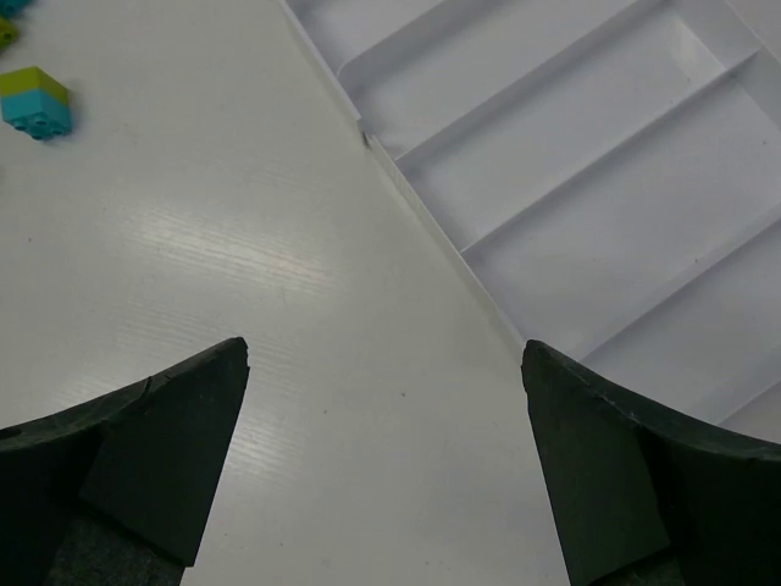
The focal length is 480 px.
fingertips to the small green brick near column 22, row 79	39.6 centimetres
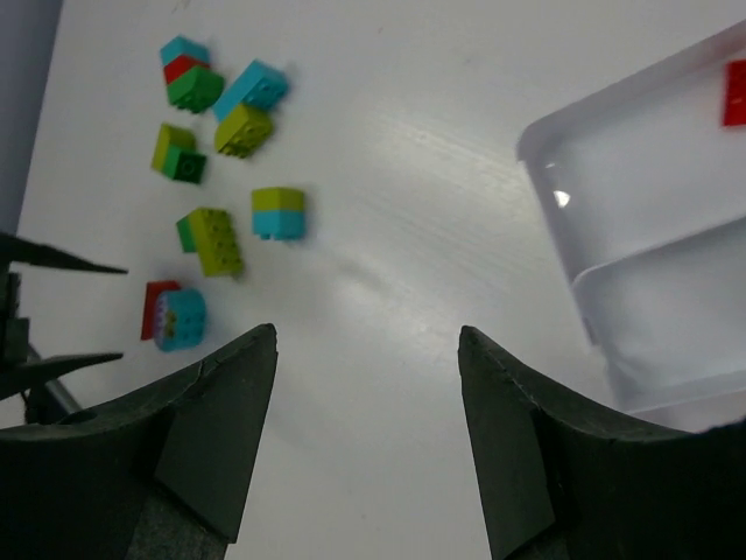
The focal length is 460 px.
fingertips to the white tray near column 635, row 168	21.2 centimetres
